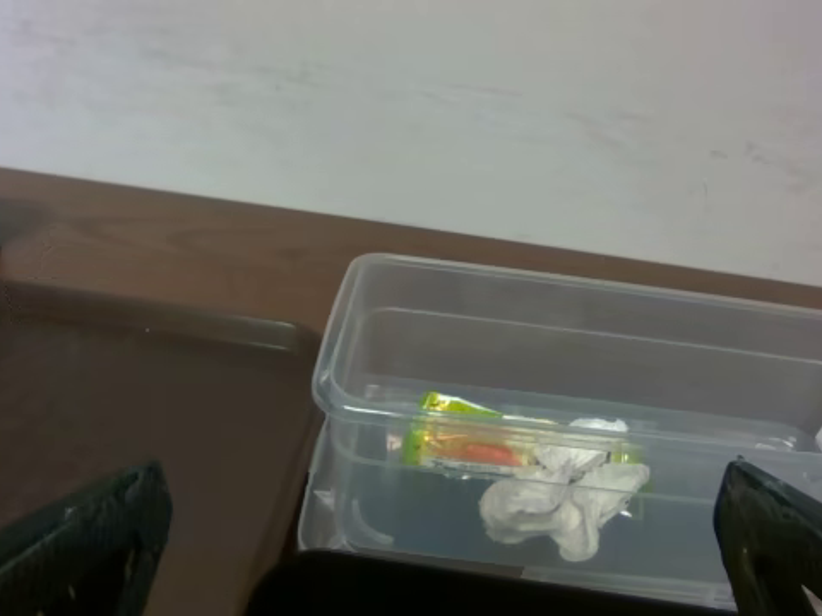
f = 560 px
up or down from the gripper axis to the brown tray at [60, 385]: down
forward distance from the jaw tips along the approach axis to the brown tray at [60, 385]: 20.8cm
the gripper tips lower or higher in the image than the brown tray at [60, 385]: lower
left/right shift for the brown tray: left: 22.6cm
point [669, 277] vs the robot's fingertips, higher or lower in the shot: higher
